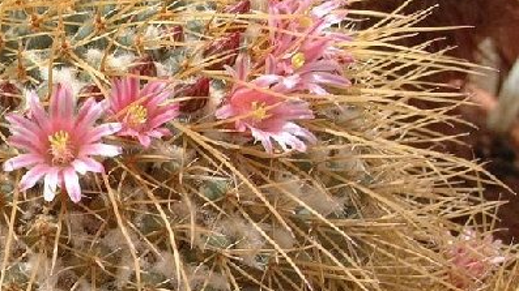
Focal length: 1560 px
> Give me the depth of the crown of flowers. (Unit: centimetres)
29.0 centimeters
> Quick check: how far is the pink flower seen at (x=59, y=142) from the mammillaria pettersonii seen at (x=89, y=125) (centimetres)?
0.6 centimeters
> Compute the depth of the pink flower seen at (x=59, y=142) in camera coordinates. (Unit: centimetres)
28.9 centimeters
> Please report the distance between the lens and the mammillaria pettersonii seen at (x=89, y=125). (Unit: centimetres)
28.9 centimeters
